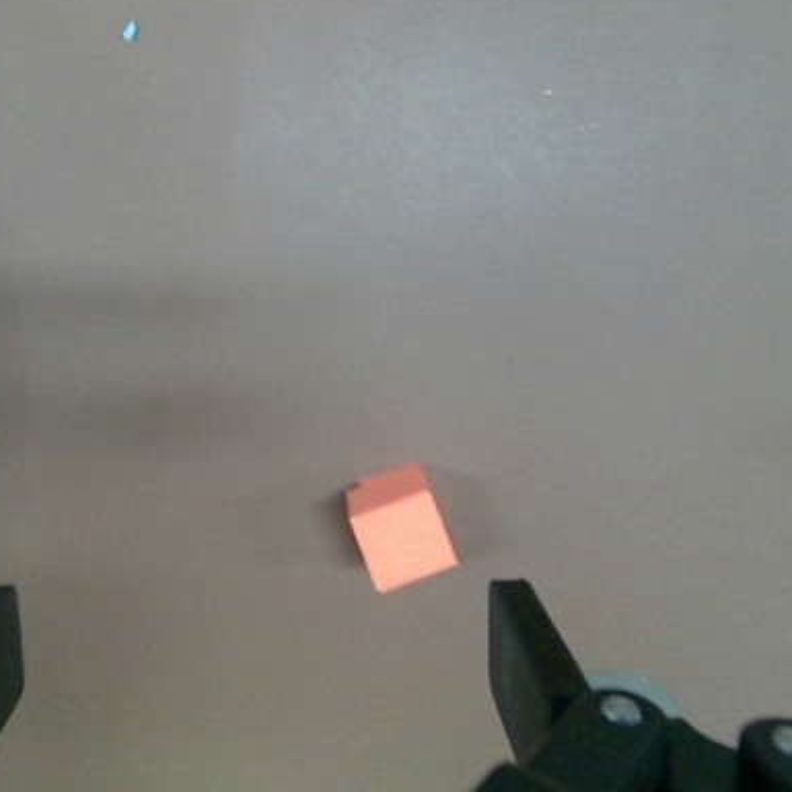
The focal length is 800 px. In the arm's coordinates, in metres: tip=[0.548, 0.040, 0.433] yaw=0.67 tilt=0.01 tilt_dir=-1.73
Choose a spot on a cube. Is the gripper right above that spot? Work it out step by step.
Cube: at (398, 525)
Where the gripper would land: (295, 308)
Offset right in the image ~ 0.071 m
Offset up in the image ~ -0.146 m
Image right, in the arm's axes = (cos(yaw), sin(yaw)) = (cos(0.67), sin(0.67)) = (0.784, 0.621)
Image up, in the arm's axes = (-sin(yaw), cos(yaw)) = (-0.621, 0.784)
Move = offset right * image right + offset up * image up = 0.071 * (0.784, 0.621) + (-0.146) * (-0.621, 0.784) = (0.146, -0.070) m
Target = tip + move = (0.548, 0.040) + (0.146, -0.070) = (0.694, -0.030) m
Length of the move = sqrt(0.146**2 + (-0.070)**2) = 0.162 m
Lined up (within 0.02 m)? 0.162 >= 0.02, so no
